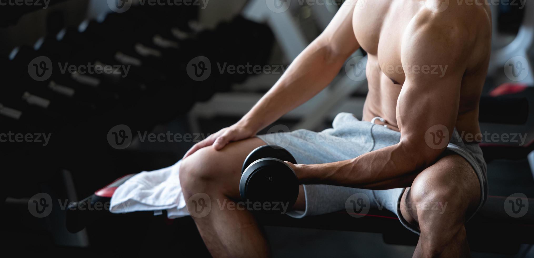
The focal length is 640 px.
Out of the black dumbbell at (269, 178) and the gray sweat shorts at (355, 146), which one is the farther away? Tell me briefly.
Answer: The gray sweat shorts is the more distant one.
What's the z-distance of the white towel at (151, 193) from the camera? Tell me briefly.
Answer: Approximately 1.74 metres.
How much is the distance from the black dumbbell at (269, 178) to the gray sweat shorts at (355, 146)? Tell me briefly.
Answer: It's about 0.43 metres.
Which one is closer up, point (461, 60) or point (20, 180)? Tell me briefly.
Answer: Point (461, 60), by the look of it.
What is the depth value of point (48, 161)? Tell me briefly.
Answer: 2.08 metres.
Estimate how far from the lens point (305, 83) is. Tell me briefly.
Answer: Its depth is about 1.84 metres.
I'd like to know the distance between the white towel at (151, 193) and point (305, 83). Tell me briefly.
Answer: Just about 0.54 metres.
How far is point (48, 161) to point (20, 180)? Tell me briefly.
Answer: They're about 0.13 metres apart.
